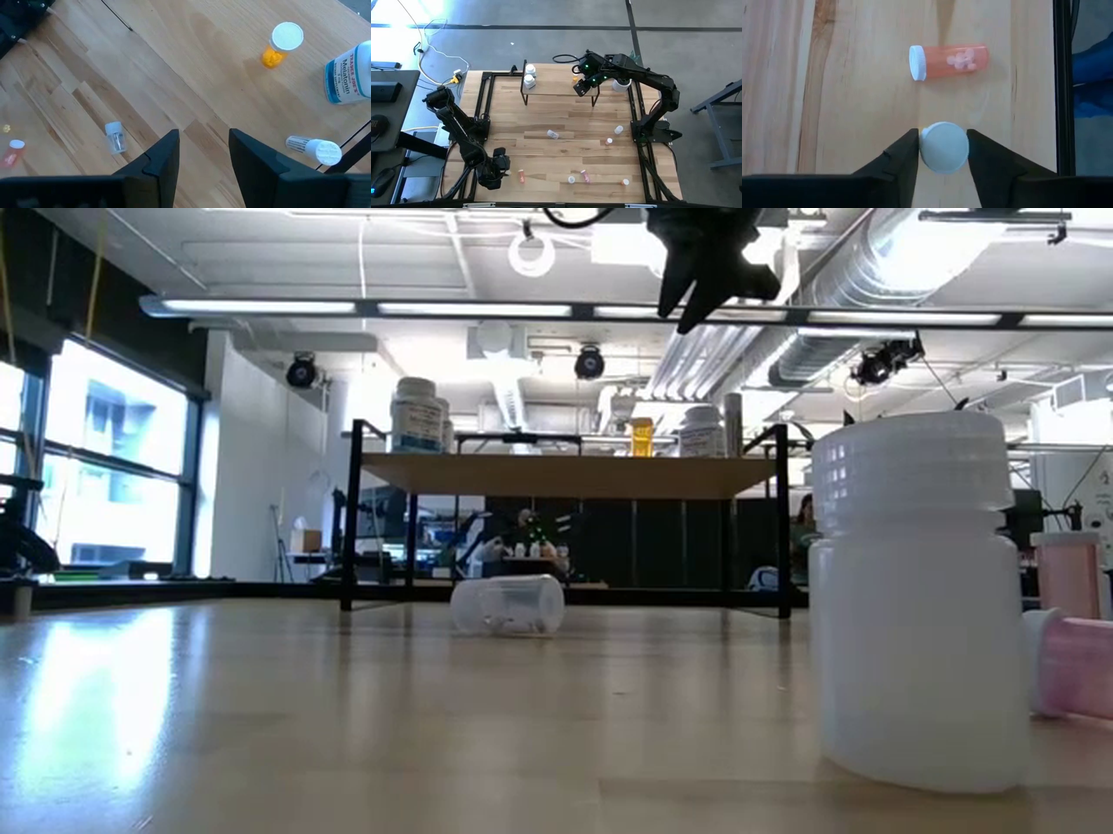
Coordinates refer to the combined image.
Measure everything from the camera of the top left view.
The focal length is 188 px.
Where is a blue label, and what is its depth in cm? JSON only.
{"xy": [350, 75], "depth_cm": 16.5}
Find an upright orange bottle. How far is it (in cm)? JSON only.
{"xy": [278, 47], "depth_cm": 16.6}
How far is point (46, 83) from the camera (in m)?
0.45
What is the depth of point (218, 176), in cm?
36.3
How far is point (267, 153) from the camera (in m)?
0.07
